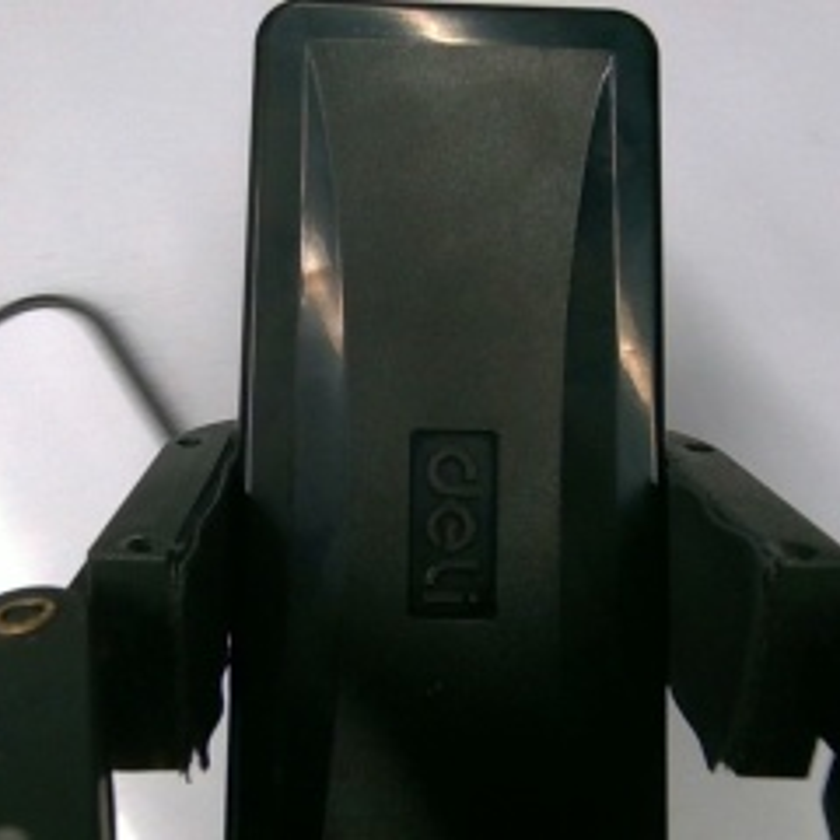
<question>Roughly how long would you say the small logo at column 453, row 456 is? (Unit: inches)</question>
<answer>0.7 inches</answer>
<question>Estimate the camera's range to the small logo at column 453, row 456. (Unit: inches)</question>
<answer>3.0 inches</answer>
